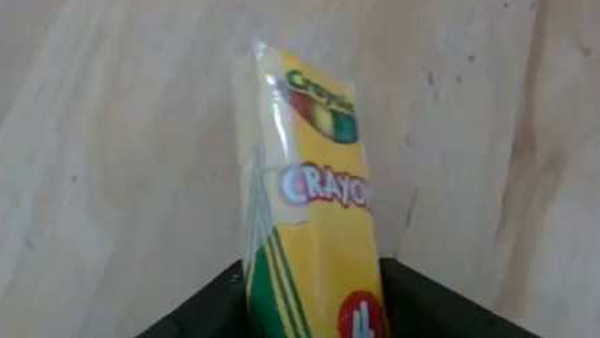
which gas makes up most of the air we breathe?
nitrogen

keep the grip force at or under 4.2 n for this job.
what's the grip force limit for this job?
4.2 n

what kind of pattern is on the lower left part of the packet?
green stripes

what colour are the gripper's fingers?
black

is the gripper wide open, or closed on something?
closed on the packet

The yellow crayon pack located at [315, 254] from the point at [123, 79], distance? In cm, please.
7.9

Less than 8 cm between the lens and the point at [505, 128]? Answer yes or no.
No.

